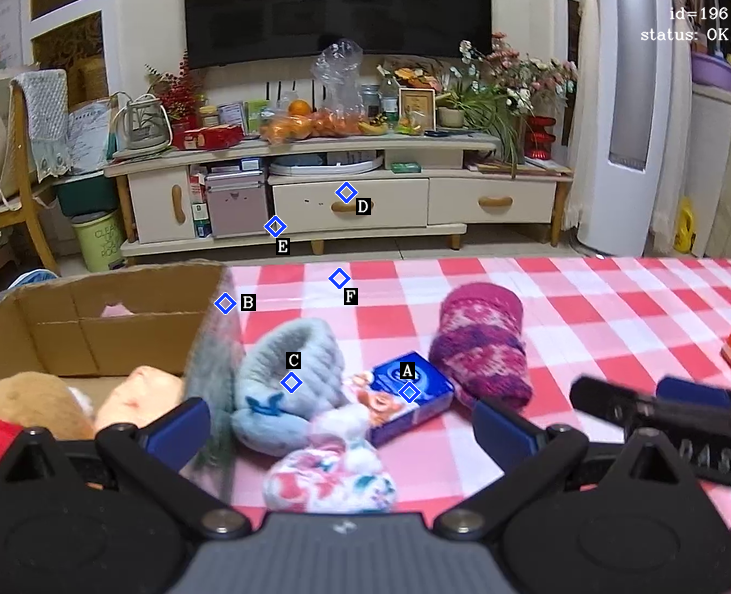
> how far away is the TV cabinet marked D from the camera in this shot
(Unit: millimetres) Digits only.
1304
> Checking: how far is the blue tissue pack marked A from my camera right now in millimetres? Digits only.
264
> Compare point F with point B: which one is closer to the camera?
point B
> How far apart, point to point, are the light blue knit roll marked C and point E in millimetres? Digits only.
1197
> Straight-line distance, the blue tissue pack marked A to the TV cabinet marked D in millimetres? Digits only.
1120
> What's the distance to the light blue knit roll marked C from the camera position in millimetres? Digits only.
231
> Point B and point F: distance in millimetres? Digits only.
220
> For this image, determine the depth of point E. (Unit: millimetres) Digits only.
1362
